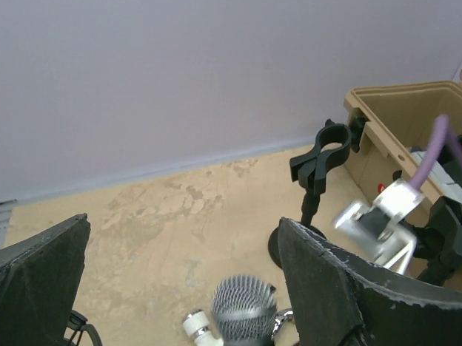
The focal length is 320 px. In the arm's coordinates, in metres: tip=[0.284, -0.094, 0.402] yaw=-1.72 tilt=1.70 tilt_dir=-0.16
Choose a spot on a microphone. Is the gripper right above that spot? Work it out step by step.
Microphone: pixel (243, 303)
Where the gripper would land: below the image
Error right in the image ≈ 0.030 m
Error up in the image ≈ 0.013 m
Image right, in the arm's axes = (cos(yaw), sin(yaw)) = (cos(-1.72), sin(-1.72)) = (-0.149, -0.989)
Image up, in the arm's axes = (-sin(yaw), cos(yaw)) = (0.989, -0.149)
Move = error right × image right + error up × image up = 0.030 × (-0.149, -0.989) + 0.013 × (0.989, -0.149) = (0.008, -0.032) m
Goal = tip + move = (0.284, -0.094) + (0.008, -0.032) = (0.292, -0.126) m
Distance to move = √(0.008² + (-0.032)²) = 0.033 m
Lined up (within 0.02 m)? 0.033 ≥ 0.02, so no
